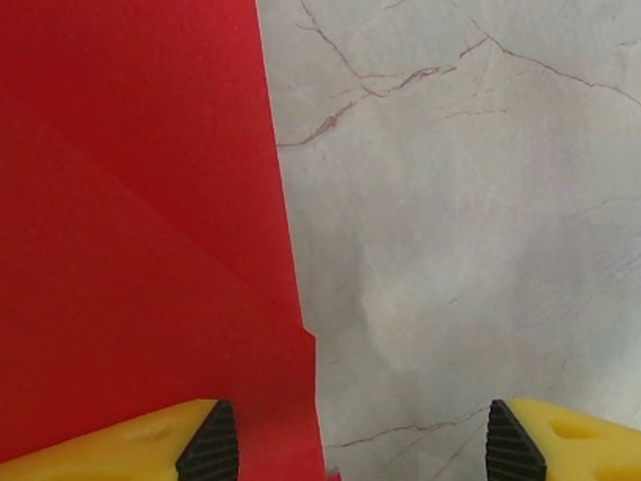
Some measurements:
From where this photo was taken, how far away is the sheet at pixel (x=66, y=212)?
roughly 0.077m
Who's closer to the camera, pixel (x=187, y=353) or pixel (x=2, y=83)?
pixel (x=2, y=83)
what's the real distance pixel (x=2, y=83) to the sheet at pixel (x=66, y=212)
roughly 0.017m
I want to know how far pixel (x=121, y=191) is from the camera.
roughly 0.081m
Going by depth from the camera, is pixel (x=304, y=122) the nearer one relative to pixel (x=436, y=365)?
yes
Estimate the true distance between pixel (x=121, y=191) and pixel (x=436, y=365).
roughly 0.078m
How distant is pixel (x=202, y=361) from pixel (x=304, y=122)?
roughly 0.040m
how far is it pixel (x=228, y=444) to pixel (x=187, y=353)
roughly 0.015m
